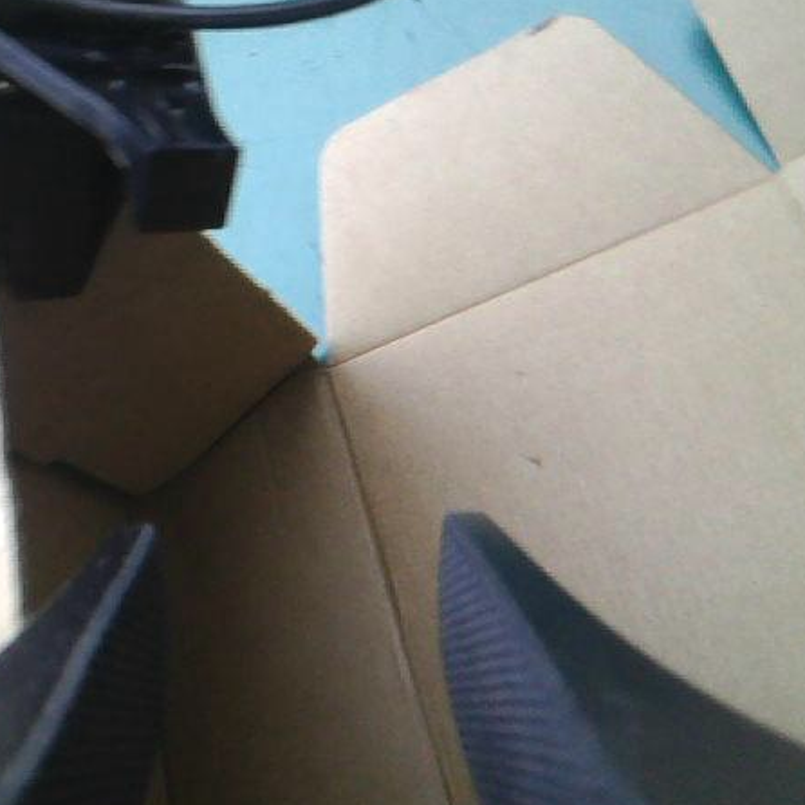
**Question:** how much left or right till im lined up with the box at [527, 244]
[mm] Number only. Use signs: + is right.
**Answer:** 83

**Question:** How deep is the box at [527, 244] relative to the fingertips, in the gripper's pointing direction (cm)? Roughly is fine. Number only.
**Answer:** 20

